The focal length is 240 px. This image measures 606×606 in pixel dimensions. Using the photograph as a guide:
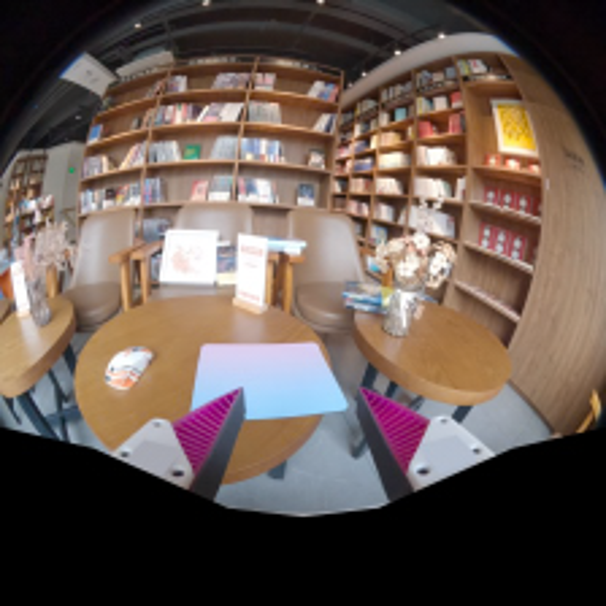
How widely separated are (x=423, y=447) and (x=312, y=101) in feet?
7.967

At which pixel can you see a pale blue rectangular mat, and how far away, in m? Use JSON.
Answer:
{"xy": [271, 377], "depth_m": 0.424}

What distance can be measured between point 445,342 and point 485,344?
0.666 feet

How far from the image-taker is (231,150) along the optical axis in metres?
1.624

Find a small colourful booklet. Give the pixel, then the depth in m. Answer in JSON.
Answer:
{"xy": [128, 366], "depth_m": 0.326}

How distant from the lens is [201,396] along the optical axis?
0.349 m

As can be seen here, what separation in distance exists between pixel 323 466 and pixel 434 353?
0.564 m

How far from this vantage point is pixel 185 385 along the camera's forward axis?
365 mm

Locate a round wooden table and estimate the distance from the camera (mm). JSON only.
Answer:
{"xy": [163, 347], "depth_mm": 447}

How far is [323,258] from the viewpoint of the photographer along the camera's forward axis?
4.355 ft

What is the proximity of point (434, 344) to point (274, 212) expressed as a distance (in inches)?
78.54

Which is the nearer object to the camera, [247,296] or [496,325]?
[247,296]

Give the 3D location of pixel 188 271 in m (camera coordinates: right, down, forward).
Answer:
(-0.559, -0.146, 1.049)

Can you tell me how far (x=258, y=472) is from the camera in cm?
26.3

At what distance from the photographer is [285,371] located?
44.3cm

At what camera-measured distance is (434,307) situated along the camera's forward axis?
899mm

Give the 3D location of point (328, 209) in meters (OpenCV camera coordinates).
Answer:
(0.235, -0.853, 2.068)

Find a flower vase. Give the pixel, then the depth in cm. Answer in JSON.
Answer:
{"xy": [412, 269], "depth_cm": 49.4}

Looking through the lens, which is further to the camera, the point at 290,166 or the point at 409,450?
the point at 290,166

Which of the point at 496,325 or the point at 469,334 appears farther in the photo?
the point at 496,325

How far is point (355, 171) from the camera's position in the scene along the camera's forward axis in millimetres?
3205
